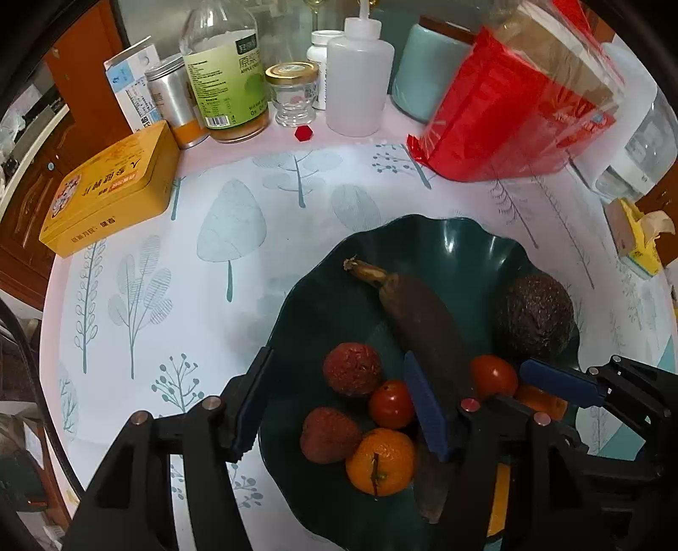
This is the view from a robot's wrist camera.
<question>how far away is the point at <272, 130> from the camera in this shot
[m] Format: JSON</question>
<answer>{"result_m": 0.243}</answer>
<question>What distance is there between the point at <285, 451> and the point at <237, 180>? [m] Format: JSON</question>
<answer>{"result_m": 0.218}</answer>
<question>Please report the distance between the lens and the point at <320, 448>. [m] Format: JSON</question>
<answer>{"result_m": 0.108}</answer>
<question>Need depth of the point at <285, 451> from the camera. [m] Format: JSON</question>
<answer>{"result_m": 0.119}</answer>
